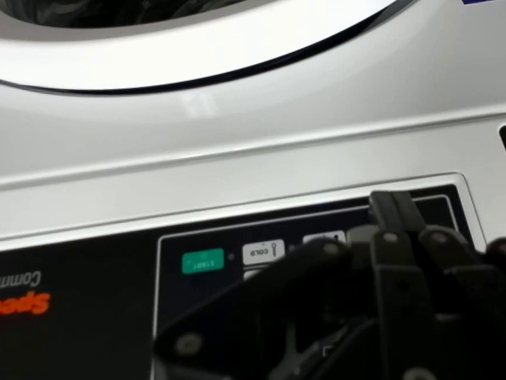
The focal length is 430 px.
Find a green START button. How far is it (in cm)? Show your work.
Pixel: (203, 260)
Endpoints: (181, 264), (223, 257)
Size in the image = sqrt((223 - 181)**2 + (264 - 257)**2) = 43 px
True size ~ 2.4 cm
Distance = focal length * true size / size in the image = 430 * 2.4 / 43 = 24.0 cm
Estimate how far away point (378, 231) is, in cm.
13.2
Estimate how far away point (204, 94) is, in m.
0.315
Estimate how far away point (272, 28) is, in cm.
30.4
